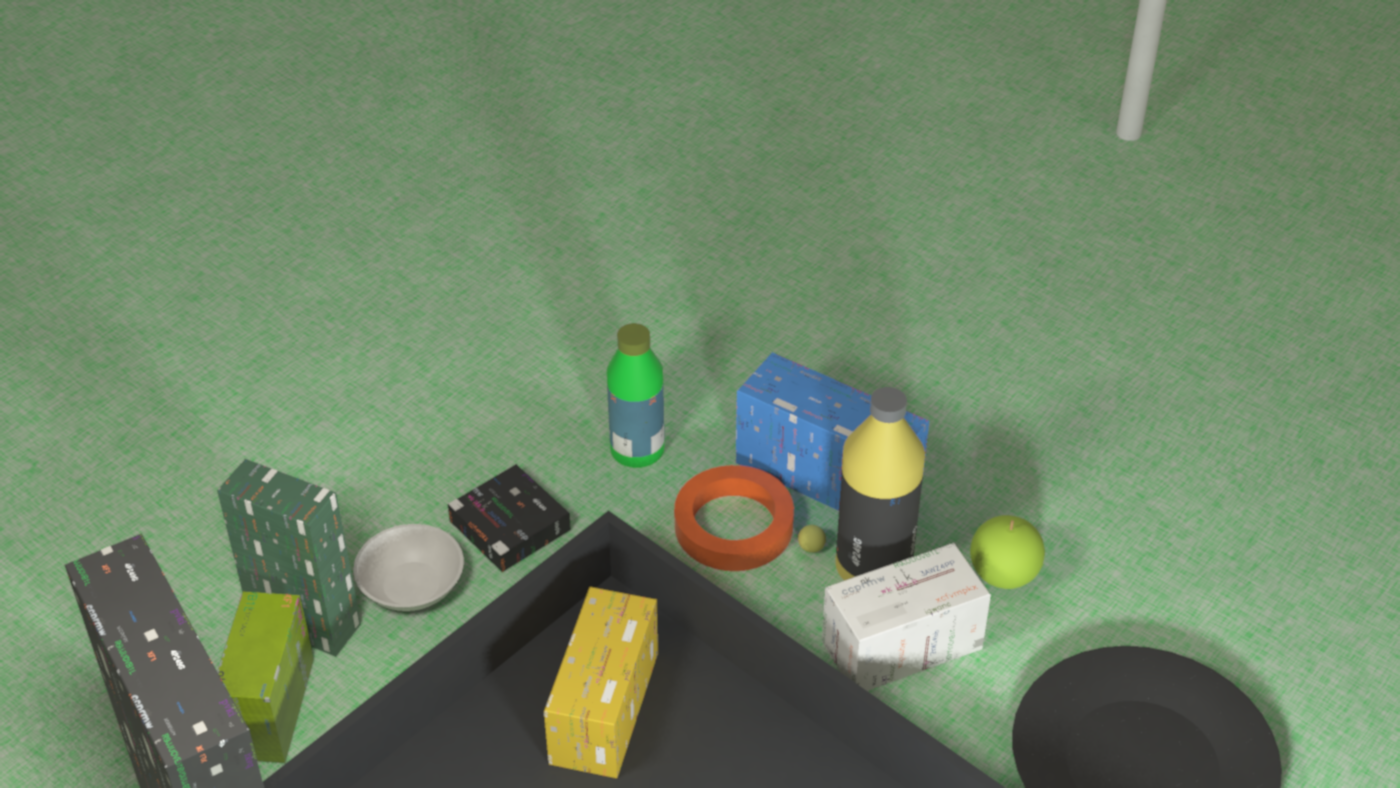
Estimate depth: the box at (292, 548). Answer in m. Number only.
1.66
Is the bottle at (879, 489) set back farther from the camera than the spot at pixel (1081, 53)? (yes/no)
no
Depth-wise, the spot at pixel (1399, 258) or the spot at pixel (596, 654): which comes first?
spot at pixel (596, 654)
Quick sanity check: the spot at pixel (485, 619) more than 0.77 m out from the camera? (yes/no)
yes
